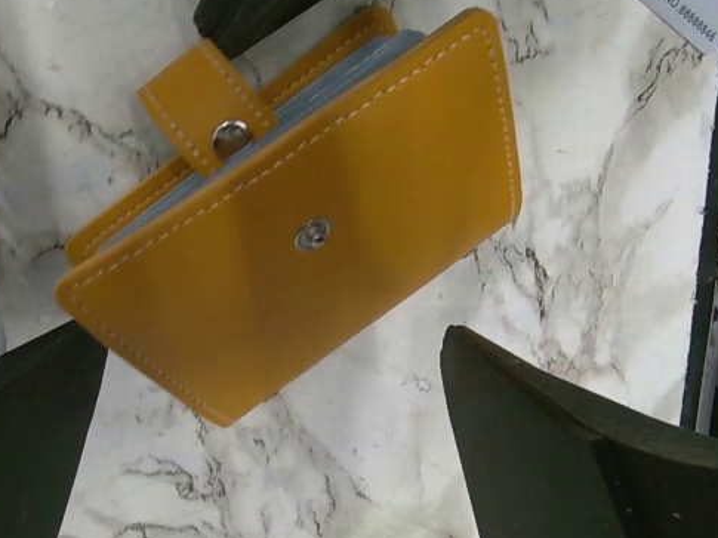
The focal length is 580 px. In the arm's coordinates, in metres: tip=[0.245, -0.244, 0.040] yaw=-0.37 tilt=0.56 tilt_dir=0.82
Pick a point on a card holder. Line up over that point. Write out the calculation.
Card holder: pixel (250, 258)
Going straight down, the gripper lands at: (267, 342)
Offset right in the picture ≈ -0.005 m
Offset up in the picture ≈ 0.028 m
Picture right, in the arm's axes = (cos(yaw), sin(yaw)) = (cos(-0.37), sin(-0.37)) = (0.932, -0.362)
Picture up, in the arm's axes = (-sin(yaw), cos(yaw)) = (0.362, 0.932)
Move = offset right × picture right + offset up × picture up = -0.005 × (0.932, -0.362) + 0.028 × (0.362, 0.932) = (0.005, 0.028) m
Target = tip + move = (0.245, -0.244) + (0.005, 0.028) = (0.250, -0.216) m
Distance to move = √(0.005² + 0.028²) = 0.028 m
Lined up to begin with (within 0.02 m)? 0.028 ≥ 0.02, so no
